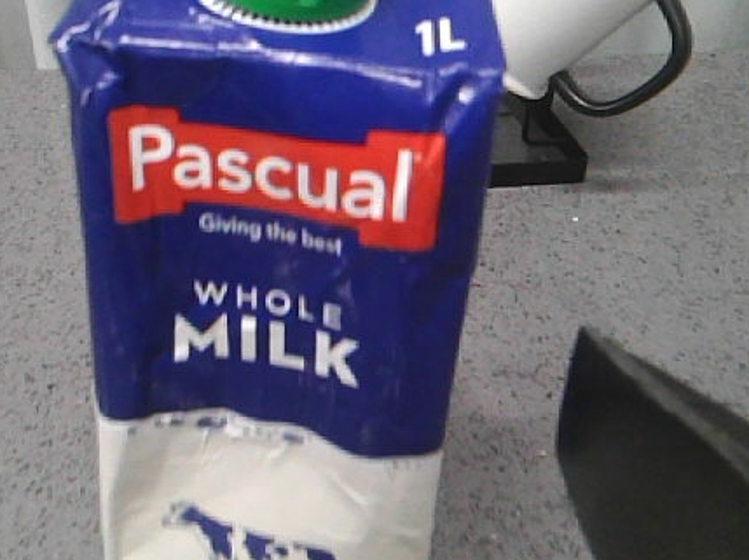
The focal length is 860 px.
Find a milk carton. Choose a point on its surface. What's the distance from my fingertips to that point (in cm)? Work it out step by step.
Where the fingertips would meet: pixel (268, 459), depth ~ 11.6 cm
Milk carton: pixel (280, 53), depth ~ 13.3 cm
Ahead = object depth - fingertip depth = 13.3 - 11.6 = 1.7 cm
Right of the fingertips ~ 0.2 cm
Down from the fingertips ~ -5.8 cm
Total distance = sqrt(ahead**2 + right**2 + down**2) = sqrt(1.7**2 + 0.2**2 + (-5.8)**2) = 6.0 cm
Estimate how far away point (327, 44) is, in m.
0.135
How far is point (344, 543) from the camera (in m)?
0.178
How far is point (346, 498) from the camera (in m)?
0.173
